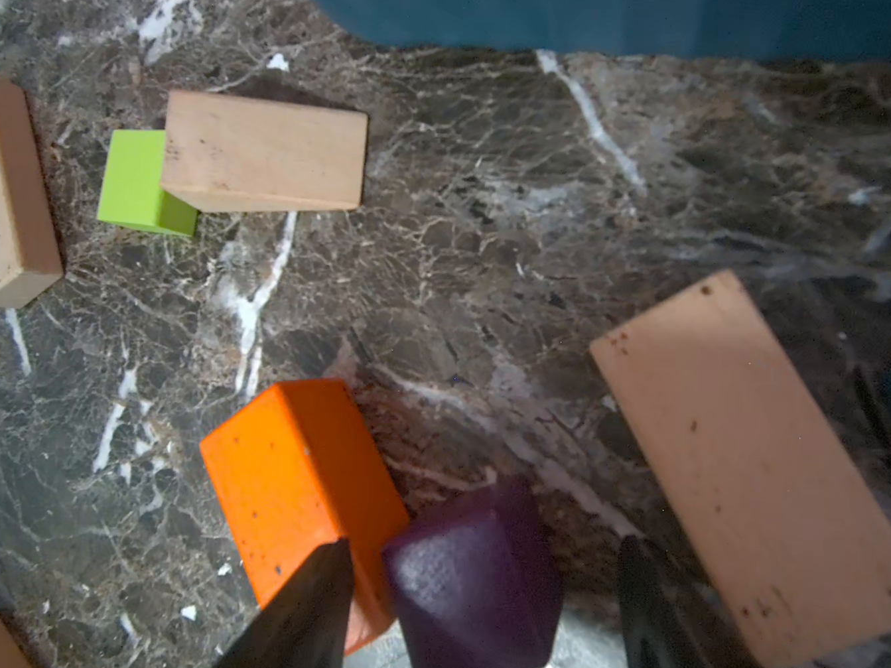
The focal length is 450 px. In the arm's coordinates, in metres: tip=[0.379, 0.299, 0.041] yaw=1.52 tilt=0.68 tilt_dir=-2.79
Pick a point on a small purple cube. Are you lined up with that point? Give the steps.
Small purple cube: at (478, 592)
Spot straight below the gripper: (481, 567)
Offset right in the image: about 0.000 m
Offset up in the image: about -0.004 m
Image right, in the arm's axes = (cos(yaw), sin(yaw)) = (cos(1.52), sin(1.52)) = (0.051, 0.999)
Image up, in the arm's axes = (-sin(yaw), cos(yaw)) = (-0.999, 0.051)
Move = offset right * image right + offset up * image up = 0.000 * (0.051, 0.999) + (-0.004) * (-0.999, 0.051) = (0.004, 0.000) m
New position = tip + move = (0.379, 0.299) + (0.004, 0.000) = (0.383, 0.299) m
Distance to move = sqrt(0.004^2 + 0.000^2) = 0.004 m
Lined up (within 0.02 m)? 0.004 < 0.02, so yes
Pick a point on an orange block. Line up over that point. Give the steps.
Orange block: at (300, 479)
Spot straight below the gripper: (481, 567)
Offset right in the image: about -0.043 m
Offset up in the image: about 0.015 m
Image right, in the arm's axes = (cos(yaw), sin(yaw)) = (cos(1.52), sin(1.52)) = (0.051, 0.999)
Image up, in the arm's axes = (-sin(yaw), cos(yaw)) = (-0.999, 0.051)
Move = offset right * image right + offset up * image up = -0.043 * (0.051, 0.999) + 0.015 * (-0.999, 0.051) = (-0.017, -0.042) m
New position = tip + move = (0.379, 0.299) + (-0.017, -0.042) = (0.362, 0.257) m
Distance to move = sqrt((-0.017)^2 + (-0.042)^2) = 0.045 m
Already lined up (within 0.02 m)? 0.045 >= 0.02, so no
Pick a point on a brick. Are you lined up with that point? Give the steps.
Brick: at (8, 233)
Spot straight below the gripper: (481, 567)
Offset right in the image: about -0.190 m
Offset up in the image: about 0.087 m
Image right, in the arm's axes = (cos(yaw), sin(yaw)) = (cos(1.52), sin(1.52)) = (0.051, 0.999)
Image up, in the arm's axes = (-sin(yaw), cos(yaw)) = (-0.999, 0.051)
Move = offset right * image right + offset up * image up = -0.190 * (0.051, 0.999) + 0.087 * (-0.999, 0.051) = (-0.097, -0.185) m
New position = tip + move = (0.379, 0.299) + (-0.097, -0.185) = (0.282, 0.114) m
Distance to move = sqrt((-0.097)^2 + (-0.185)^2) = 0.209 m
Lined up (within 0.02 m)? 0.209 >= 0.02, so no
